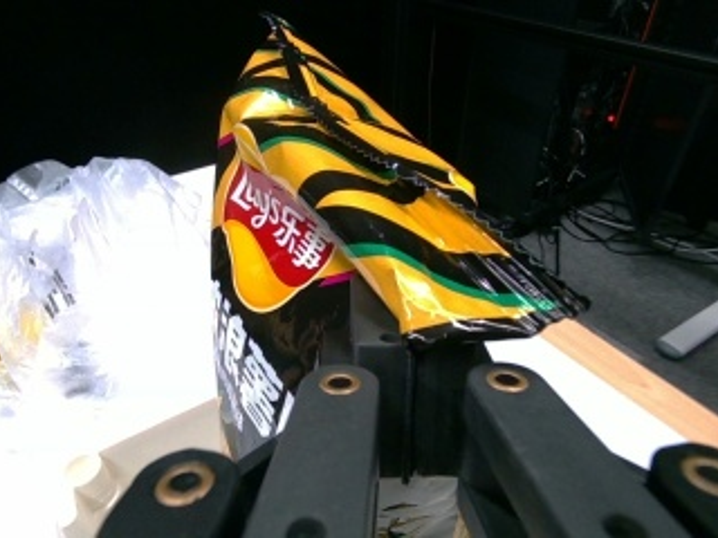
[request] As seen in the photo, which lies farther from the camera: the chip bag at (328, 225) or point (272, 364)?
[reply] point (272, 364)
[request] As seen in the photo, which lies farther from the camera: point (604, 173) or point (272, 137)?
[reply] point (604, 173)
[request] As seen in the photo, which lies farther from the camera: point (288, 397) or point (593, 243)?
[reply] point (593, 243)
